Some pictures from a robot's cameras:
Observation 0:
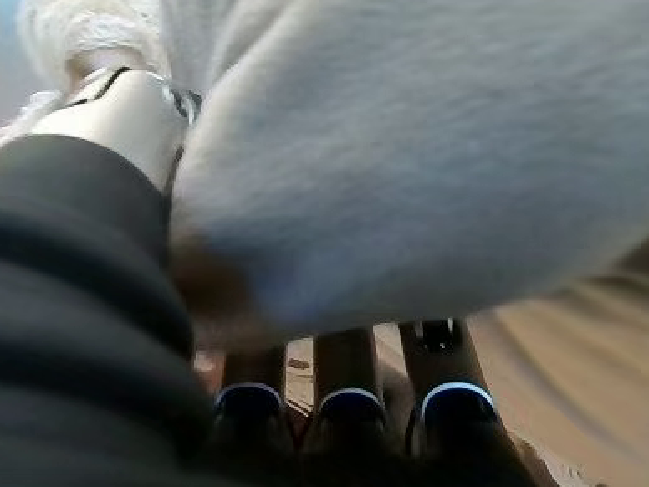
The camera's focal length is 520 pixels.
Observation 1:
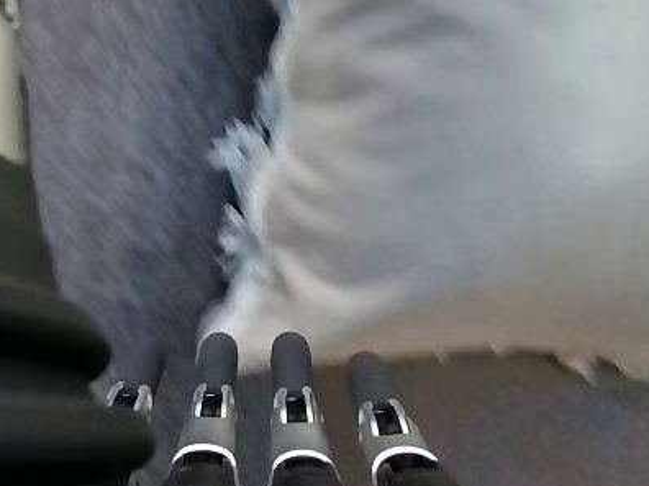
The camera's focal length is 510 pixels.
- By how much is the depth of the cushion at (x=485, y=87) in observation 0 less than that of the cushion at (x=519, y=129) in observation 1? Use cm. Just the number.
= 18.0
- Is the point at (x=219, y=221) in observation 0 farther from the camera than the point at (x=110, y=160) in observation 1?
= no
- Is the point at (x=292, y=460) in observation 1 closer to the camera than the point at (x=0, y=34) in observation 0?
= yes
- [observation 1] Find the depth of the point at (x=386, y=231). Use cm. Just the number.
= 24.1
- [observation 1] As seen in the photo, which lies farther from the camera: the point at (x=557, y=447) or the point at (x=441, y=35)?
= point at (x=557, y=447)
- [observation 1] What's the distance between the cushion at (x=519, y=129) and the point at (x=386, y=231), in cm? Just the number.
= 7.4
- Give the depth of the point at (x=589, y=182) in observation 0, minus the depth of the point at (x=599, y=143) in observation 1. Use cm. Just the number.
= -19.7
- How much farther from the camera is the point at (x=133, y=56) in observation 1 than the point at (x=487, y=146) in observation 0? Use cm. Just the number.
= 19.9
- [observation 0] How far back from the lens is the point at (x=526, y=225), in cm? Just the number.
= 7.7
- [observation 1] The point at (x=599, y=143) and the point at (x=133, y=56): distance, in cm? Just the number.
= 23.7
